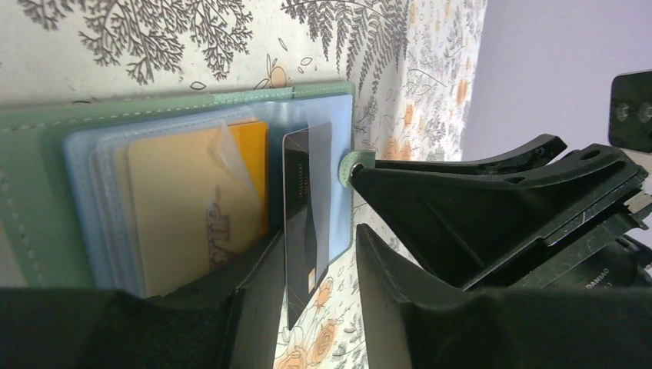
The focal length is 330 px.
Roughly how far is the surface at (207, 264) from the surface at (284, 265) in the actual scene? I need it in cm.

3.8 centimeters

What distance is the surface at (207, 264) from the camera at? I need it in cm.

11.2 centimeters

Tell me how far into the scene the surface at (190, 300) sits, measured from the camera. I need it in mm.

67 millimeters

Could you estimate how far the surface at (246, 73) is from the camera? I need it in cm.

12.2 centimeters

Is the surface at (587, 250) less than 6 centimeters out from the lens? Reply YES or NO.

NO

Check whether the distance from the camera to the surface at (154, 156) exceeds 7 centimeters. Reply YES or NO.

YES

